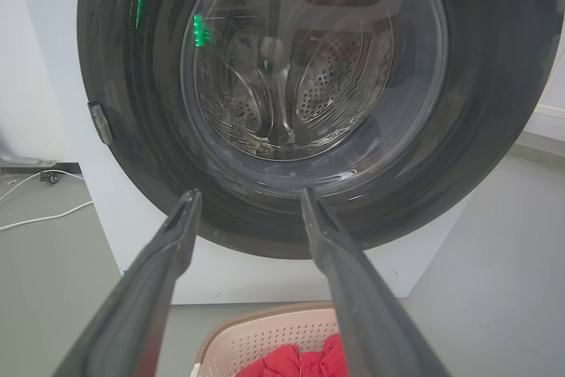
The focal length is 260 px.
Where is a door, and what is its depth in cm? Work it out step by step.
Pixel: (144, 130)
Edge pixels: (97, 129), (521, 129)
Size in the image = 521 − 97 = 424 px
Actual size ≈ 48.7 cm
Distance from the camera = focal length × actual size / size in the image = 260 × 48.7 / 424 = 29.9 cm
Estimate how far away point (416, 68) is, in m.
0.317
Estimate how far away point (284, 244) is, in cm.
38.8
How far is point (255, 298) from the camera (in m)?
0.547
